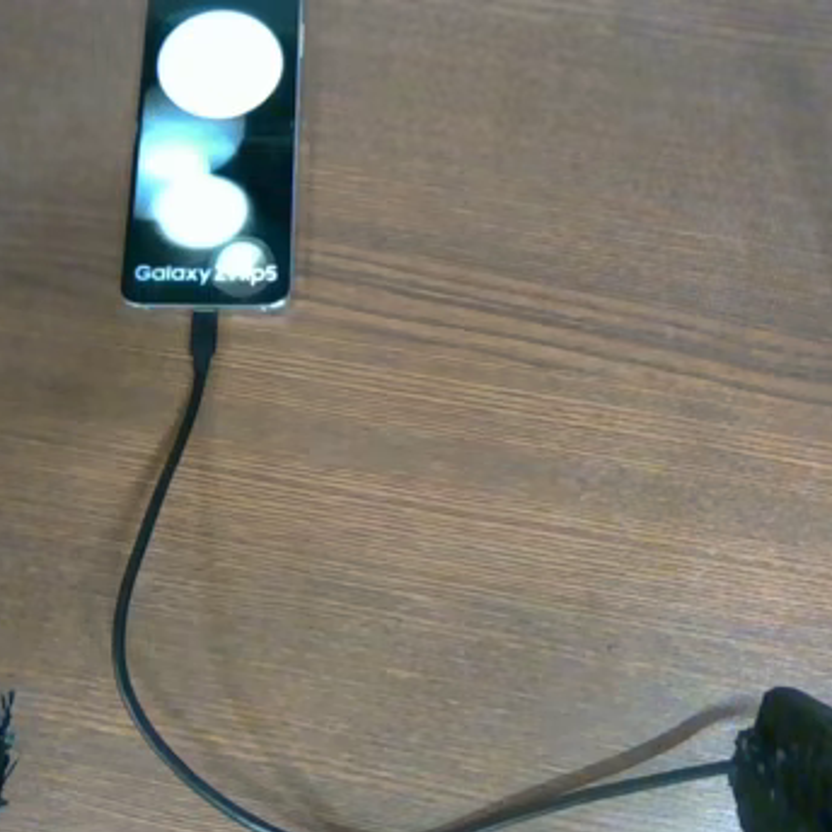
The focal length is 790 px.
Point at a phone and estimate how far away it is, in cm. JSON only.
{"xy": [211, 180], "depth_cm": 34.2}
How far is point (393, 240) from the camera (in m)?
0.343
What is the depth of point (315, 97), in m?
0.361
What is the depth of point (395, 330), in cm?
33.2
